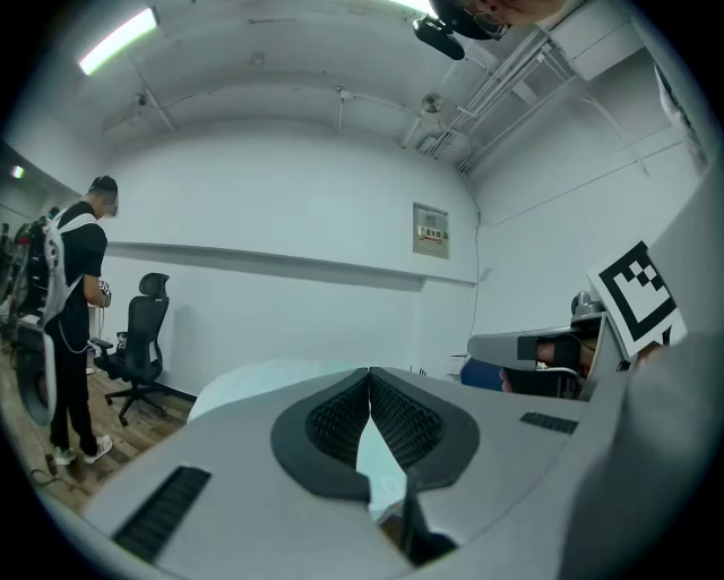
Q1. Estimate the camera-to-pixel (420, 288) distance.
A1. 1.63m

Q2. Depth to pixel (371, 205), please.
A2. 1.43m

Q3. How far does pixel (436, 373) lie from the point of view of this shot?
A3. 1.50m

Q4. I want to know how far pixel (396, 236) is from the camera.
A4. 1.46m

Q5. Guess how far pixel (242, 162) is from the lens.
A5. 1.17m

